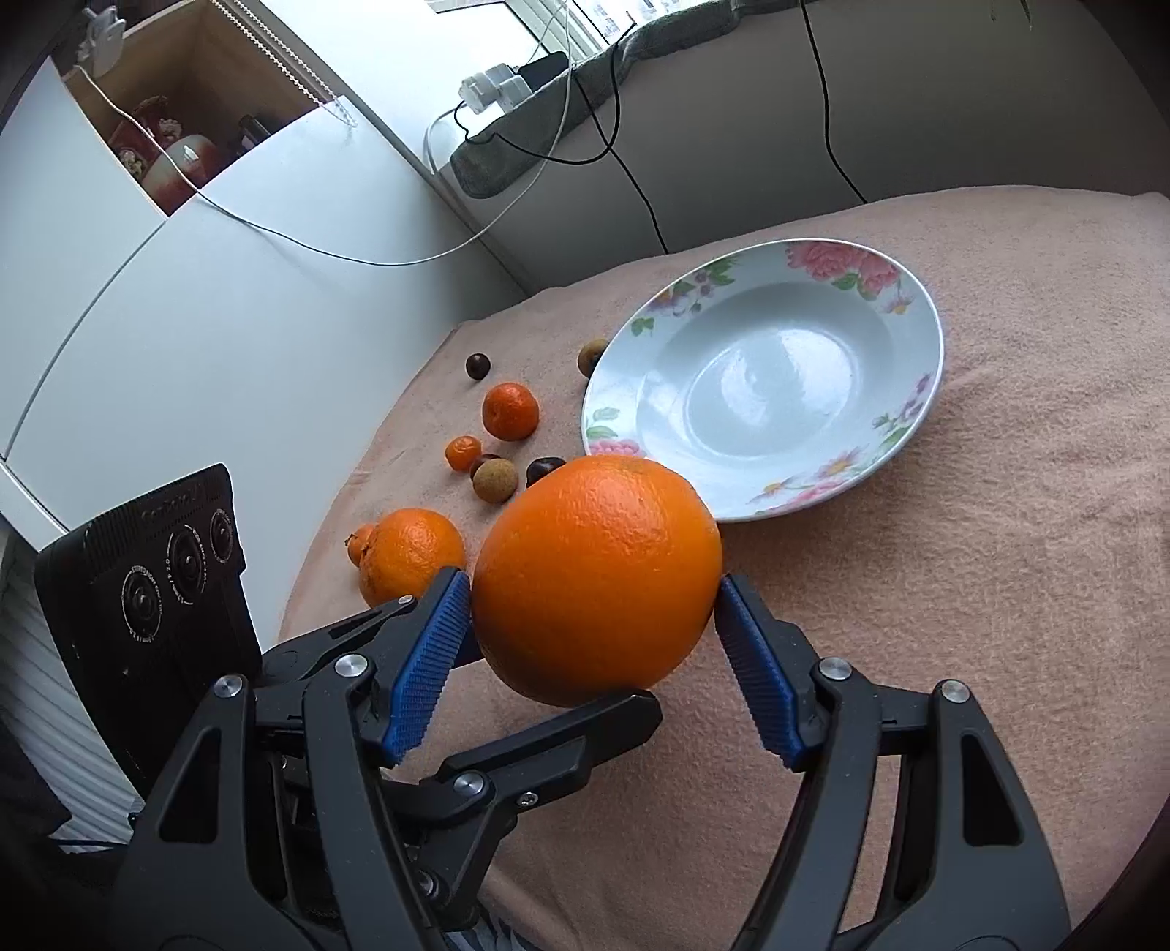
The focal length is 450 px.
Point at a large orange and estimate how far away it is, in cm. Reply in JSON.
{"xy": [597, 579], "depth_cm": 9.5}
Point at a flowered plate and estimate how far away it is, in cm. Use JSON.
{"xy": [915, 344], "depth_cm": 14.1}
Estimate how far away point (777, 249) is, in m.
0.22
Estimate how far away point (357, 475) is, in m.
0.46
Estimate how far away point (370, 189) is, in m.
0.46
